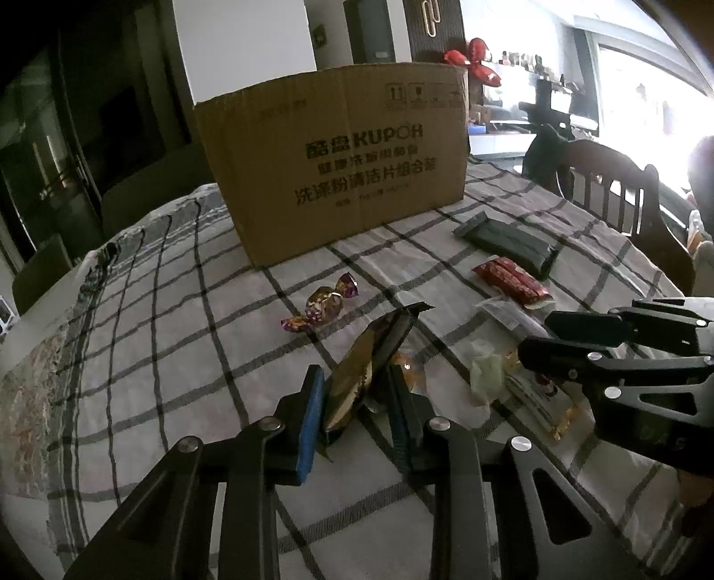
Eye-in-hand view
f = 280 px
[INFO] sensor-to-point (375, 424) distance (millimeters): 124
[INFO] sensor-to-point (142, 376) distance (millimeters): 160
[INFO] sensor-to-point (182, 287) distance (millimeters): 233
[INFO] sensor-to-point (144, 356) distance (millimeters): 175
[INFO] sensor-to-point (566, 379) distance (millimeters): 93
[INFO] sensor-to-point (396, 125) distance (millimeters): 182
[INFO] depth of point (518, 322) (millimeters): 137
